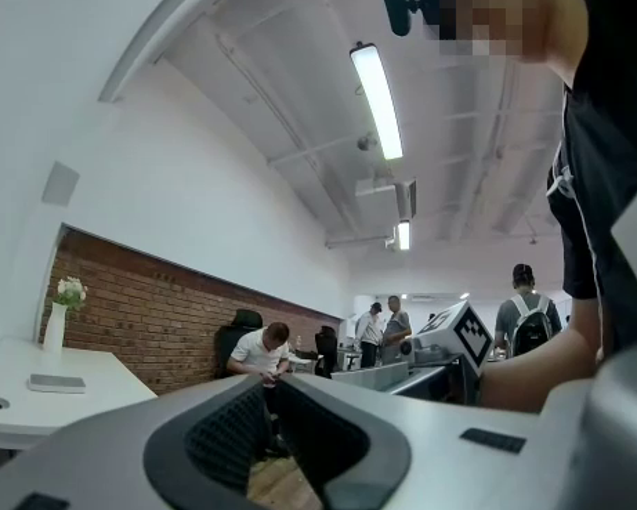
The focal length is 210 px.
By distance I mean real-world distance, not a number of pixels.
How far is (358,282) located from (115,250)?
16.000ft

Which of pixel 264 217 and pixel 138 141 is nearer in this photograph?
pixel 138 141

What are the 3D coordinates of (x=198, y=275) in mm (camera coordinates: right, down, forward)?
(-988, 160, 1529)

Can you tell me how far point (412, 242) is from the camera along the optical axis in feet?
16.500

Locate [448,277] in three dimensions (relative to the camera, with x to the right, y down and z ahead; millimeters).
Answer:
(2926, 436, 4501)

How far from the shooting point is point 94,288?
2.540 ft

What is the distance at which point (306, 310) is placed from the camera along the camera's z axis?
10.946ft

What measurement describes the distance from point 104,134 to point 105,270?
809mm

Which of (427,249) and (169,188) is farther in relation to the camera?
(427,249)

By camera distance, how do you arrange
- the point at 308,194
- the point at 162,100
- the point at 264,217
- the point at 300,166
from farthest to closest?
the point at 308,194
the point at 300,166
the point at 264,217
the point at 162,100

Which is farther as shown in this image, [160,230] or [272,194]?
[272,194]

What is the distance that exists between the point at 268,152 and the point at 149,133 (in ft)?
4.754

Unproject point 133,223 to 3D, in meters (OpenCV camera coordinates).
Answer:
(-1.099, -0.227, 0.953)

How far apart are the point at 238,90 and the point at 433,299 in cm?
524.6

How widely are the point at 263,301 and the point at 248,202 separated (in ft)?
3.745

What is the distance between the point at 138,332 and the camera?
99.6cm

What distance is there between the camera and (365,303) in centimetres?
518.6

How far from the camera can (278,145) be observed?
2.273 meters

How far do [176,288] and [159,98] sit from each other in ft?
4.907

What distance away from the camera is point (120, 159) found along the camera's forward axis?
2.857 feet

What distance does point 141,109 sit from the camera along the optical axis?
3.194ft

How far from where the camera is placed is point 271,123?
1.983 meters

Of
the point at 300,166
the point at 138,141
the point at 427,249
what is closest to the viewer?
the point at 138,141
